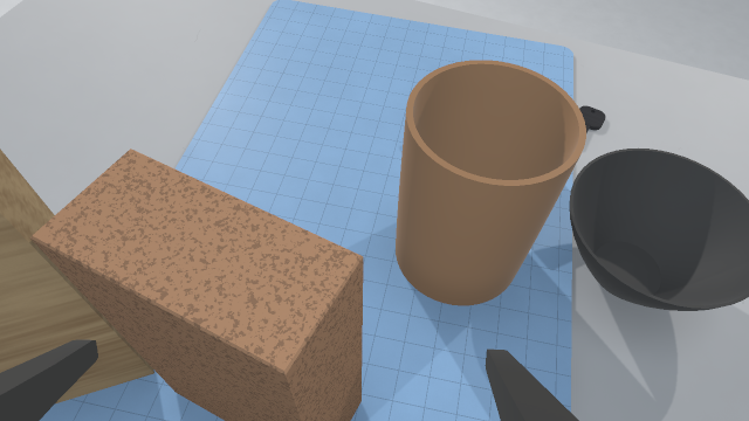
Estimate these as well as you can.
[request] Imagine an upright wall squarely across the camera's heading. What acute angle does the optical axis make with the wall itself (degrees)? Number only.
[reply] 38
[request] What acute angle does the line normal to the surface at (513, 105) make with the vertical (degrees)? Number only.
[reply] 90
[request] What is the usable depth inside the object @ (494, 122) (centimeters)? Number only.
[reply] 12.6
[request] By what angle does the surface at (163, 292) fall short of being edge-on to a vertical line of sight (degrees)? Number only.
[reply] 90
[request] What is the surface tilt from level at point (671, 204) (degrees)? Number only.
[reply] 58
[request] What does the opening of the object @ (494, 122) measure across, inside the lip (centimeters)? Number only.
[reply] 8.9
